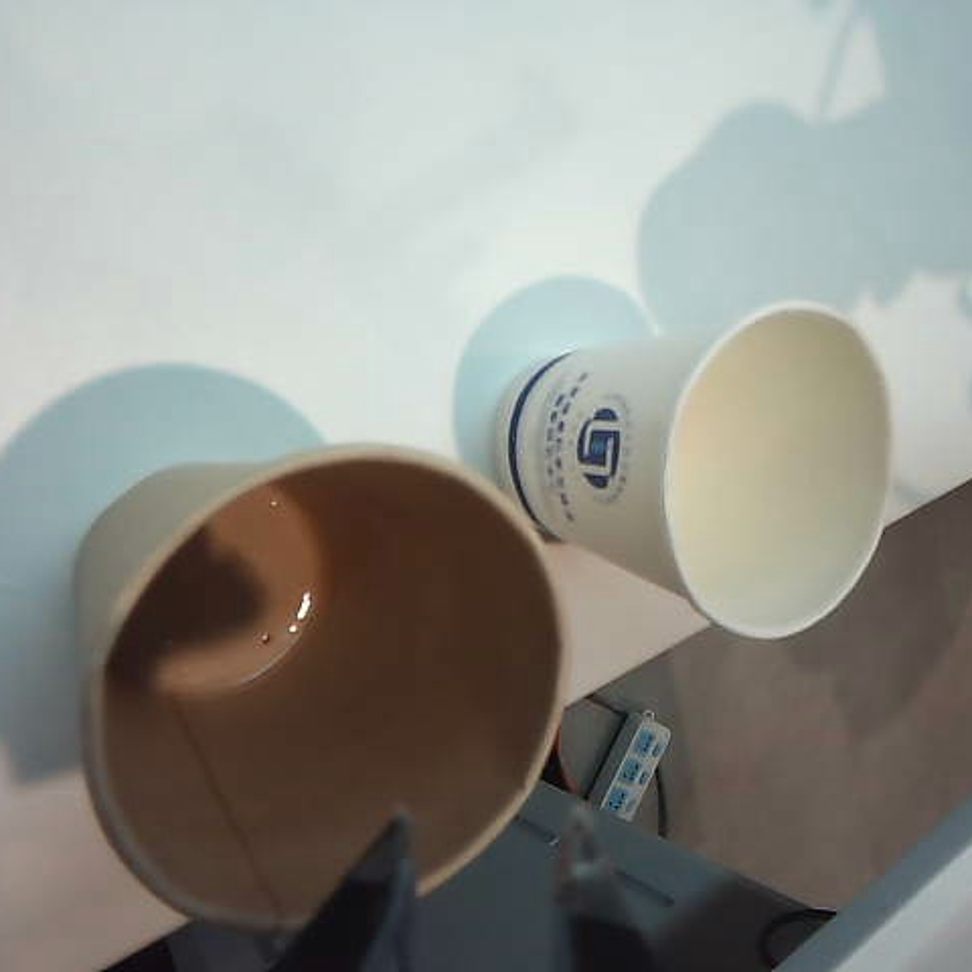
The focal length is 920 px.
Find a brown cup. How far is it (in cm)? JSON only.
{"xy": [325, 638], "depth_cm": 22.5}
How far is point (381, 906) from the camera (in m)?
0.082
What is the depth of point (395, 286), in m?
0.235
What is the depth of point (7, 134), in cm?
18.3
